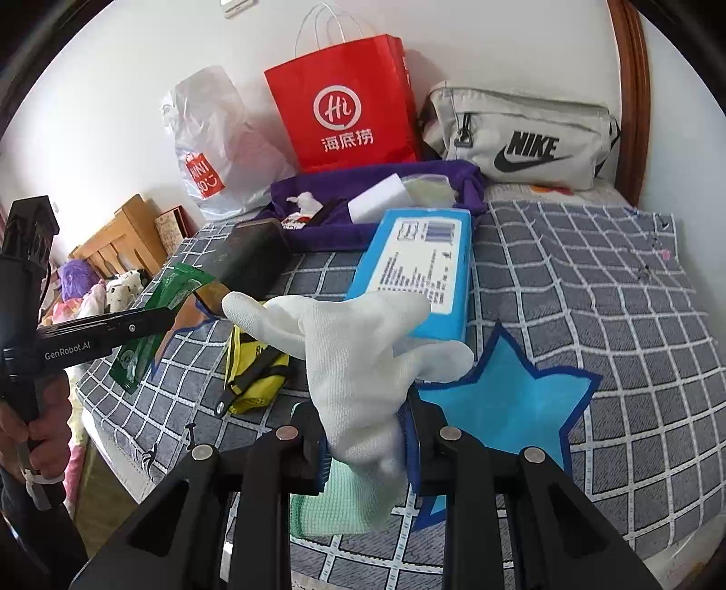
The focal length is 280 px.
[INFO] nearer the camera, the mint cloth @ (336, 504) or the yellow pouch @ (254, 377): the mint cloth
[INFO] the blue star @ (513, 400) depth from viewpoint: 18cm
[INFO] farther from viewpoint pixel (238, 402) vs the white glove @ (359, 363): pixel (238, 402)
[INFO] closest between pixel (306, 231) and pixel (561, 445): pixel (561, 445)
